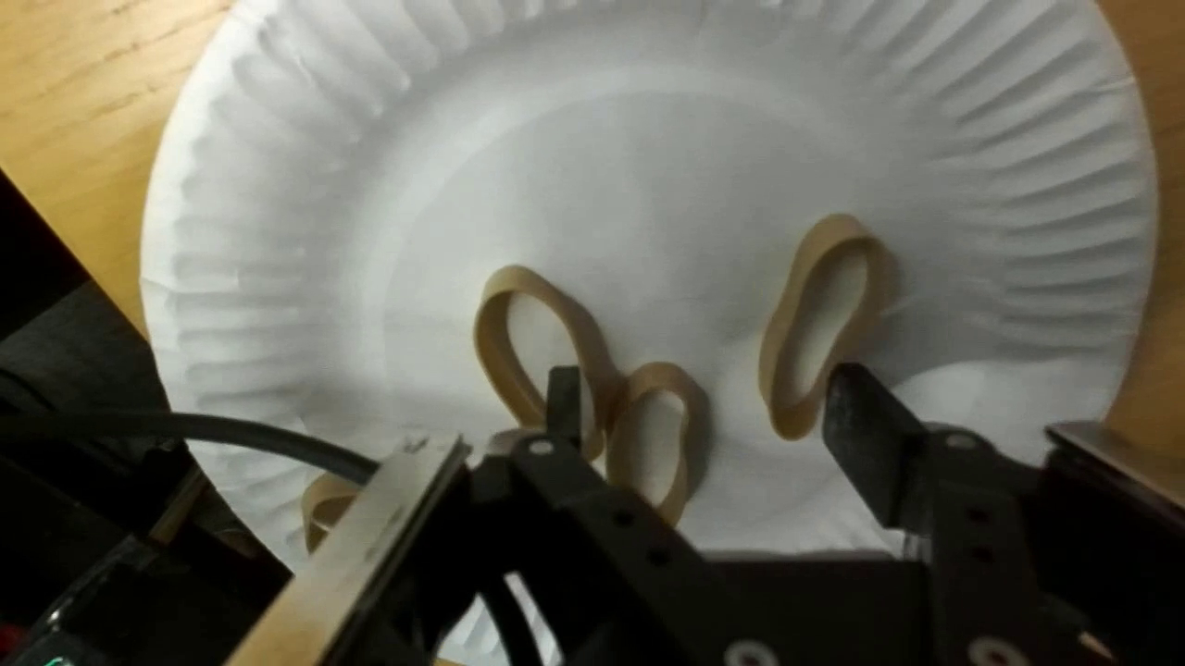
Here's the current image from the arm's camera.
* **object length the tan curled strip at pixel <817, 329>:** 52 millimeters
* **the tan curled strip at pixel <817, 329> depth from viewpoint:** 168 millimeters
